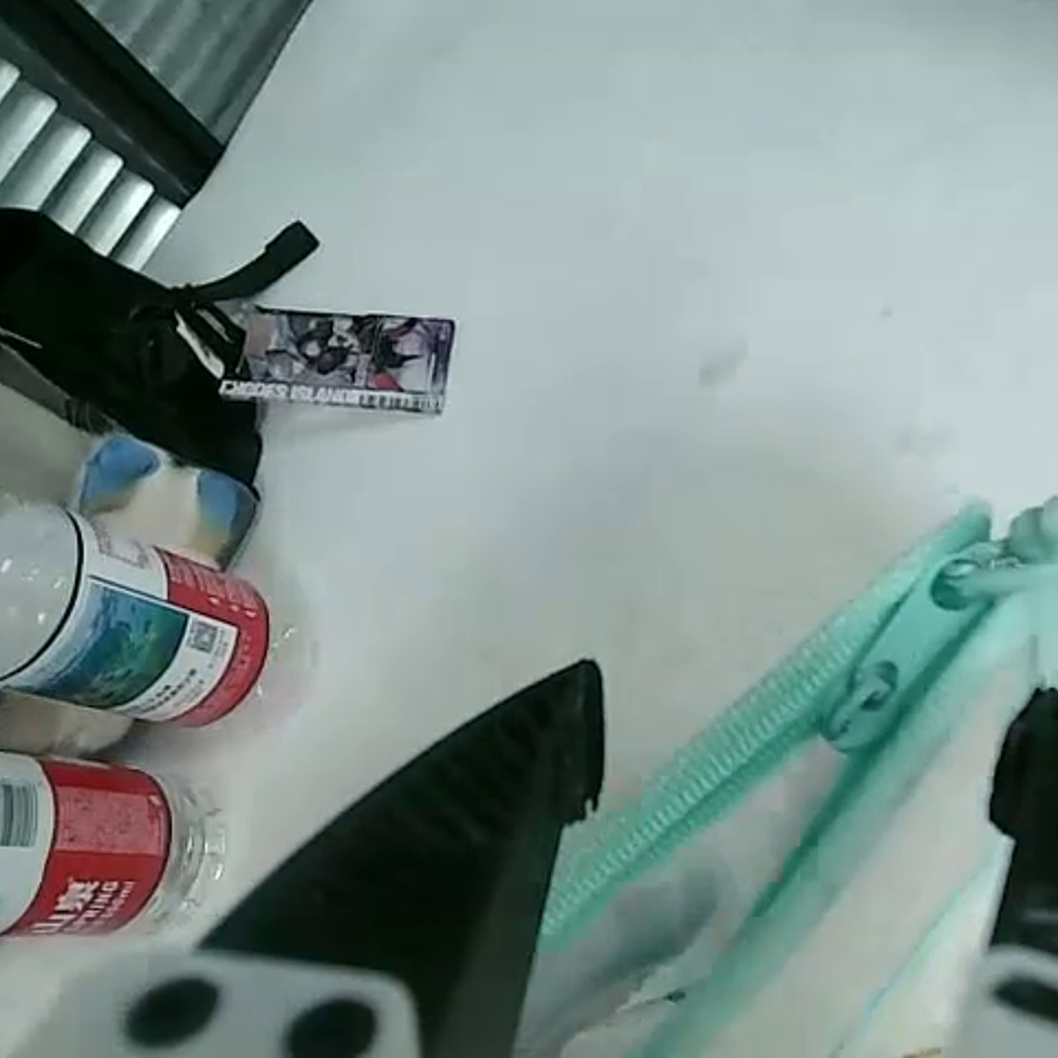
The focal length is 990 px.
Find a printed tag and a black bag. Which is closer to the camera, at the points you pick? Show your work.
Printed tag: at (344, 358), depth ≈ 48.6 cm
Black bag: at (93, 331), depth ≈ 43.6 cm
Compare the depths: 43.6 < 48.6
Closer: black bag
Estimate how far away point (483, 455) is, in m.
0.458
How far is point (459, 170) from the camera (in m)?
0.530
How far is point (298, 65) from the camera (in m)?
0.609
